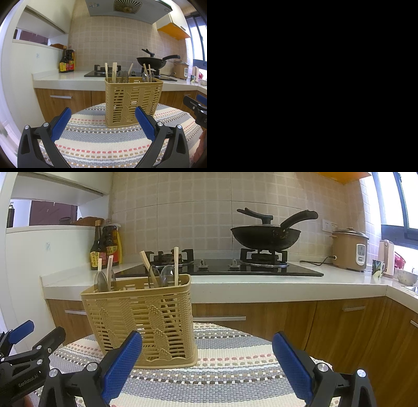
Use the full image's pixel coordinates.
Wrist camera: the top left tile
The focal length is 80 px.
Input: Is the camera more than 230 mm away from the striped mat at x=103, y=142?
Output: no
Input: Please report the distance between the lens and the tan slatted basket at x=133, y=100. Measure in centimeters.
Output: It's about 20.1 cm away.
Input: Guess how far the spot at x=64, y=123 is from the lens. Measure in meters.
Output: It's about 0.084 m away.
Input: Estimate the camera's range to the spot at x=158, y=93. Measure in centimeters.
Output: Maybe 20.8 cm.
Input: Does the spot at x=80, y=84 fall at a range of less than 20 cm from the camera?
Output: no
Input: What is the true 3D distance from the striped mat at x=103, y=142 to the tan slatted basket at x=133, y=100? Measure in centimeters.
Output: Roughly 13.8 cm.
